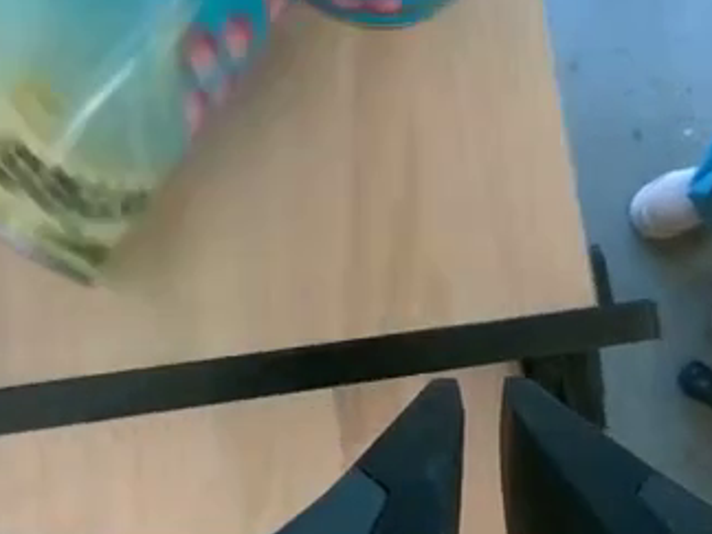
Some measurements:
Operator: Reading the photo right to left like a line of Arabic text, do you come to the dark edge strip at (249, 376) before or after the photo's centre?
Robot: After
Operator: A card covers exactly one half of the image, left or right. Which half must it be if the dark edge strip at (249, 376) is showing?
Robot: Right
